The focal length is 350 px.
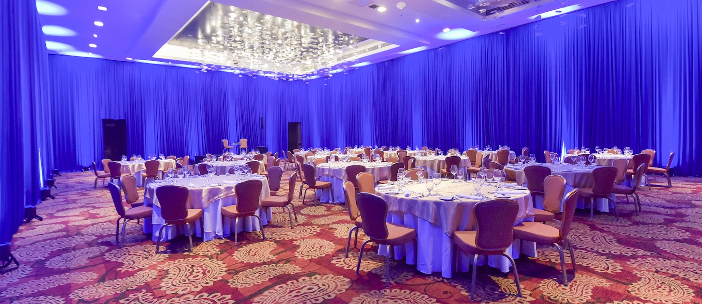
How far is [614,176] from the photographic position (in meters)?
5.17

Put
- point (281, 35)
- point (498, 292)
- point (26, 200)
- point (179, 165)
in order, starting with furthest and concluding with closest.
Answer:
point (281, 35)
point (179, 165)
point (26, 200)
point (498, 292)

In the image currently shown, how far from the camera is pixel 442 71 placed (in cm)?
1466

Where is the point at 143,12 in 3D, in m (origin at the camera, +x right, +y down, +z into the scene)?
(-5.55, -3.74, 9.34)

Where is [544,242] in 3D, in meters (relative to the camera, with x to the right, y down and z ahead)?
(1.83, 0.86, 3.29)

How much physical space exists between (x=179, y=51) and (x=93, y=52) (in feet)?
10.2

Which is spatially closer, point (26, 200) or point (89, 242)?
point (89, 242)

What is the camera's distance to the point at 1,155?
4.45 m

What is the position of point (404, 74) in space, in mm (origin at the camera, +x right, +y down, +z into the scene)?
(2471, -3624, 16250)

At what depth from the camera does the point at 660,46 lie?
9.73 m

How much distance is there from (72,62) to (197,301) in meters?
16.2

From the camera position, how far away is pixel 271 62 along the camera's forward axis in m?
12.5

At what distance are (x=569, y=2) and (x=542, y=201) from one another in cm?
650

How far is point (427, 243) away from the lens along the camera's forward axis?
11.9 ft

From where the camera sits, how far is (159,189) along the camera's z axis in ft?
14.0

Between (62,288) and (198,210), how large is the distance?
161 cm

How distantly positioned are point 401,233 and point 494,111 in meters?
10.9

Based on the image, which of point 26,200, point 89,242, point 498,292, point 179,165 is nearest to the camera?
point 498,292

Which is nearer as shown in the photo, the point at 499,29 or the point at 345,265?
the point at 345,265

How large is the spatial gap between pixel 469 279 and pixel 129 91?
17.3 m

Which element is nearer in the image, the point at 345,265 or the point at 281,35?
the point at 345,265

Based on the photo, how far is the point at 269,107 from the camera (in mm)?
20625

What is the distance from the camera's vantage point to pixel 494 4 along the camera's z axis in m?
9.38
